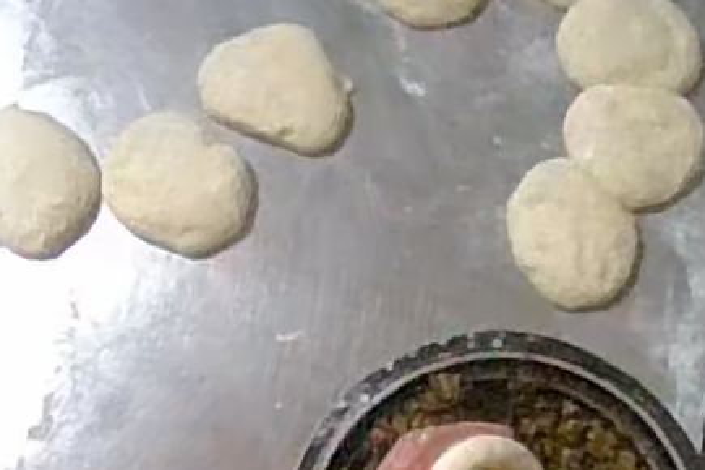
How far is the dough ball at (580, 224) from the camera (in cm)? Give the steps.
Endpoints: (568, 158), (568, 310)
Real size ~ 8.3 cm
Size in pixels = 310 - 158 = 152 px
Focal length ~ 1070 px
Depth = focal length * real size / size in pixels = 1070 * 8.3 / 152 = 58.4 cm
